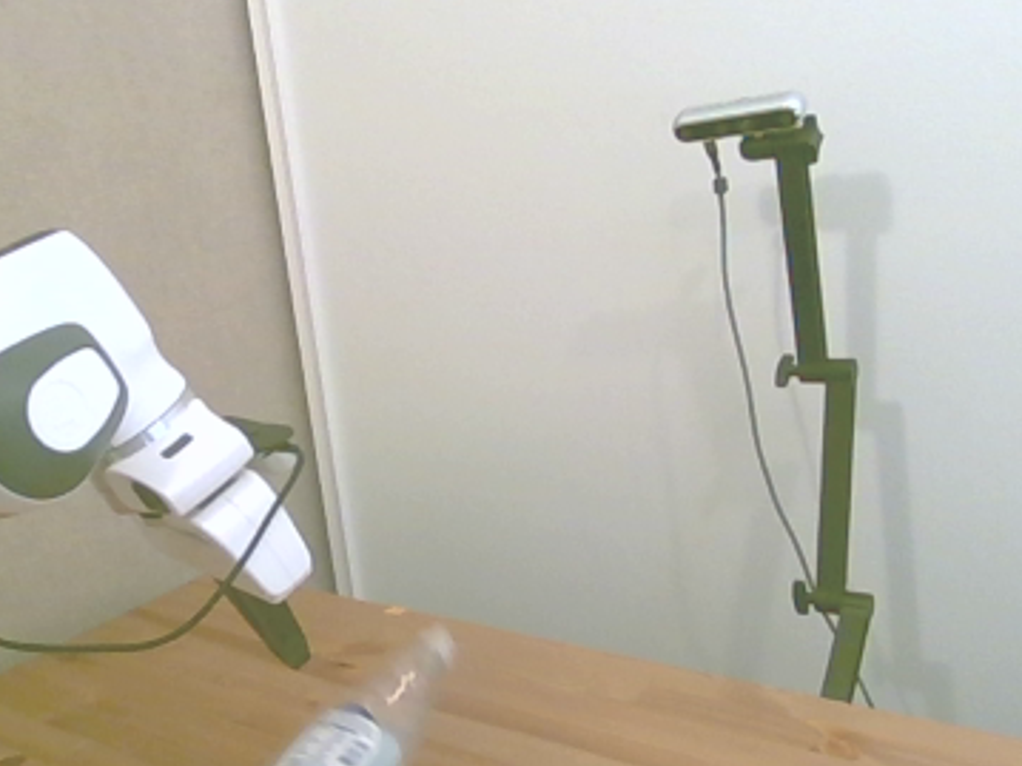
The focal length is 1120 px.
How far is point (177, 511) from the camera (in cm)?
65.5
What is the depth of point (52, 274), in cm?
64.4
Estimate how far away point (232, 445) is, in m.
0.670
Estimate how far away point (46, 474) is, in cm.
59.9
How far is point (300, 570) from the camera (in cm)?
68.4
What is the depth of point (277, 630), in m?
0.779
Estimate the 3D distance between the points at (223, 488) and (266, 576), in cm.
5.9
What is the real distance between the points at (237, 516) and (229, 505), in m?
0.009
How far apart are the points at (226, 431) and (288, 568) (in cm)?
9.2
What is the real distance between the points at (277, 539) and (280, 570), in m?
0.019
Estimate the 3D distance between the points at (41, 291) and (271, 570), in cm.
21.1
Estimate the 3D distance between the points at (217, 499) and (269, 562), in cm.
4.9
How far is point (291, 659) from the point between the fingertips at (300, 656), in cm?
1.4
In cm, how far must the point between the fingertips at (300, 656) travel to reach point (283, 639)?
3.0
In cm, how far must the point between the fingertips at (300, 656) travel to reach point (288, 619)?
3.9
